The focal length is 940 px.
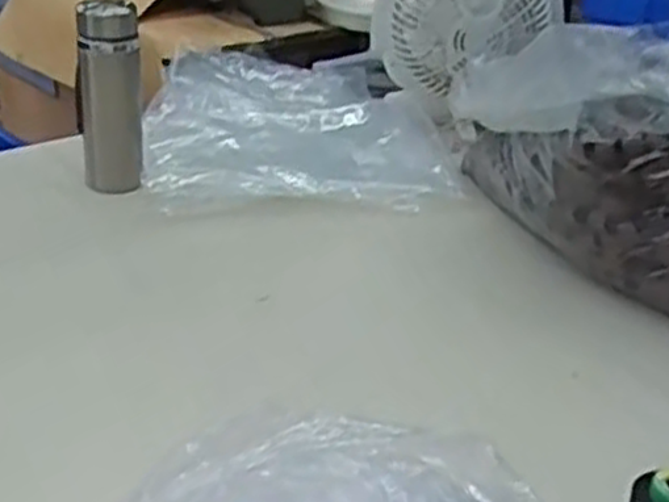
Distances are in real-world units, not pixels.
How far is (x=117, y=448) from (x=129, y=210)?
1.116 feet

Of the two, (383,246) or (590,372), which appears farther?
(383,246)

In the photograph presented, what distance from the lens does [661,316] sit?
0.908 m

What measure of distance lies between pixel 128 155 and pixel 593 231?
552mm

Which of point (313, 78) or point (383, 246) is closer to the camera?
point (383, 246)

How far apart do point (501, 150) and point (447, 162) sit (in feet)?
0.428

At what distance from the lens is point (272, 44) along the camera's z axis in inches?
61.26

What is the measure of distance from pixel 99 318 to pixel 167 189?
0.709 ft

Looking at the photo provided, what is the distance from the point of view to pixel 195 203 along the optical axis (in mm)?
1075

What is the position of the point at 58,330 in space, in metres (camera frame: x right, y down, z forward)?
(-0.262, 0.076, 0.883)

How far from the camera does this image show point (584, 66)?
0.875 meters

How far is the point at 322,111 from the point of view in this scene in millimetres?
1293

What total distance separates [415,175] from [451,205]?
0.241 feet

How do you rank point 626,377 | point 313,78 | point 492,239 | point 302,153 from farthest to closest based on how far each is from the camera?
1. point 313,78
2. point 302,153
3. point 492,239
4. point 626,377

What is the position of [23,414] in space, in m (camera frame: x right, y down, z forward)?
(-0.269, 0.141, 0.802)

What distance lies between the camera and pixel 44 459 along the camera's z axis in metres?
0.770

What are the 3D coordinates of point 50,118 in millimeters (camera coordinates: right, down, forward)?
(-611, -284, 1999)

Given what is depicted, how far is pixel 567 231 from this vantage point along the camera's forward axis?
0.935m

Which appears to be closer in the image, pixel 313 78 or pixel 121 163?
pixel 121 163

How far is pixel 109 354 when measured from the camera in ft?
2.887

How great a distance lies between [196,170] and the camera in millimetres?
1109

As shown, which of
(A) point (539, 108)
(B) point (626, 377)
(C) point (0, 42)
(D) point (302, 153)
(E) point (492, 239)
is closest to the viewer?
(B) point (626, 377)

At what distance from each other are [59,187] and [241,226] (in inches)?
9.39
